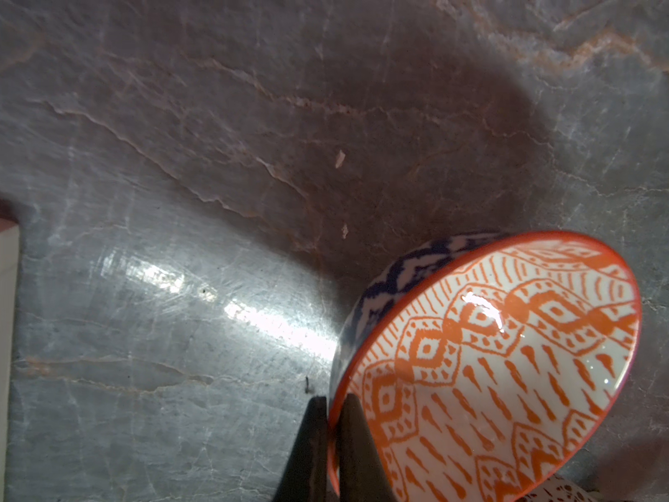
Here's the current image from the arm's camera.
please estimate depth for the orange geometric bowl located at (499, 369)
It's 0.139 m away.

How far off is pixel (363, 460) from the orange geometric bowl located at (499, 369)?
0.104 m or so.

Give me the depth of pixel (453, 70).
The camera is 0.110 m from pixel (453, 70).

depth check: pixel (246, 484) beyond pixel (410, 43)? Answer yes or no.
yes

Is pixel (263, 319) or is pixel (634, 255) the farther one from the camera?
The more distant is pixel (634, 255).

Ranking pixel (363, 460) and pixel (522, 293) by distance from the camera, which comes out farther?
The more distant is pixel (522, 293).

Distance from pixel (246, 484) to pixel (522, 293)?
approx 0.181 m

